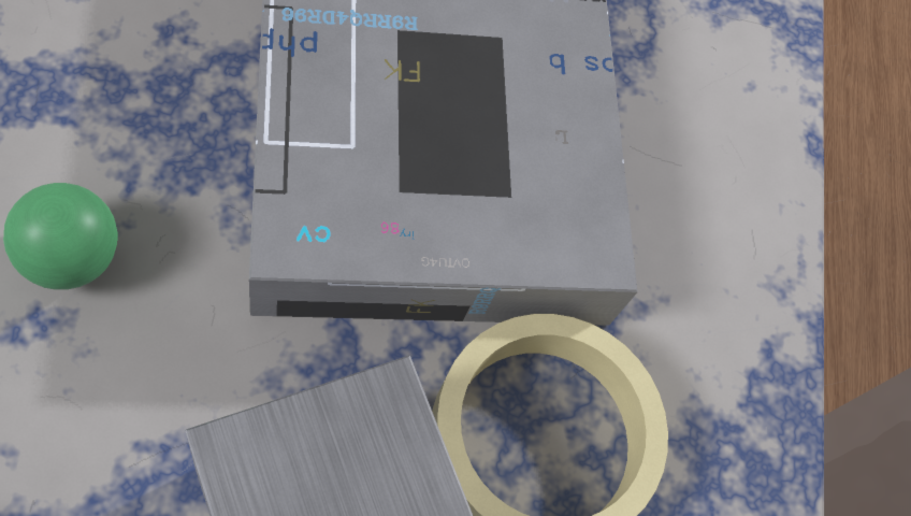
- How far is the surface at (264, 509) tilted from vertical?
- approx. 90 deg
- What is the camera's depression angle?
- approx. 65 deg
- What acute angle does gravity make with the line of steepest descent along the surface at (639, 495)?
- approx. 90 deg
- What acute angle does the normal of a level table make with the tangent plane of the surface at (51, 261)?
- approx. 38 deg
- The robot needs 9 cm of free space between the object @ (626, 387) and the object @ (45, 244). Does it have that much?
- yes
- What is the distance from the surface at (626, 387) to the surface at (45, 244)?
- approx. 24 cm
